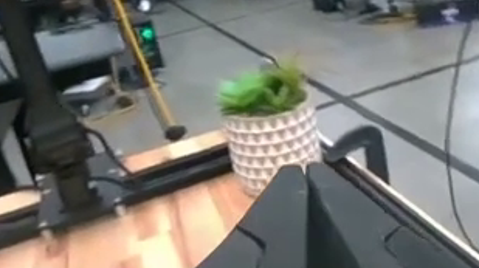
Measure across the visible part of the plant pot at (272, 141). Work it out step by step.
Actual size: about 12.4 cm
Edge pixels: (232, 157), (319, 141)
Size in pixels = sqrt((319 - 232)^2 + (157 - 141)^2) = 88 px
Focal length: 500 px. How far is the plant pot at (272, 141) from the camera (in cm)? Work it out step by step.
Depth = focal length * actual size / size in pixels = 500 * 12.4 / 88 = 70.5 cm
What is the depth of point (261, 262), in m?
0.063
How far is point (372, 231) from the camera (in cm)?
7.2
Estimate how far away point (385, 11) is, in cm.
512.9
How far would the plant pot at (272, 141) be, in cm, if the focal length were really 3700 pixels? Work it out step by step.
Depth = focal length * actual size / size in pixels = 3700 * 12.4 / 88 = 521.4 cm
